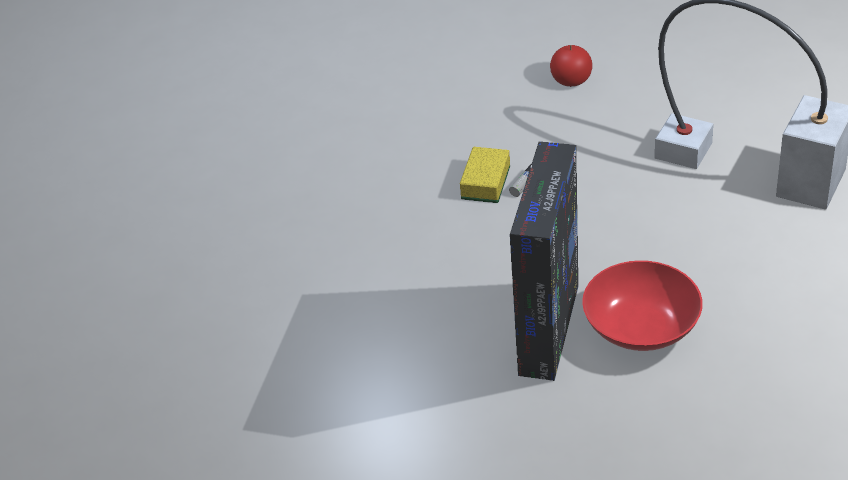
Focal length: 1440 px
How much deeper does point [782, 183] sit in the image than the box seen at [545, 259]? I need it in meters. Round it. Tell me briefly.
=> By about 0.4 metres.
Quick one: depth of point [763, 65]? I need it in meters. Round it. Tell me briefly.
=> It's about 2.6 metres away.
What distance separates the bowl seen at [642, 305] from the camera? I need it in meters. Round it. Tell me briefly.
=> Depth: 2.2 metres.
